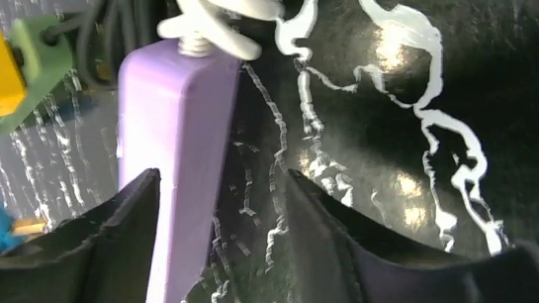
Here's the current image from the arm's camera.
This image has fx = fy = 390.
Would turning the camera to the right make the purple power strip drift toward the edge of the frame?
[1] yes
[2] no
[1]

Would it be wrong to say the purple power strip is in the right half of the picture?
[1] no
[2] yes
[2]

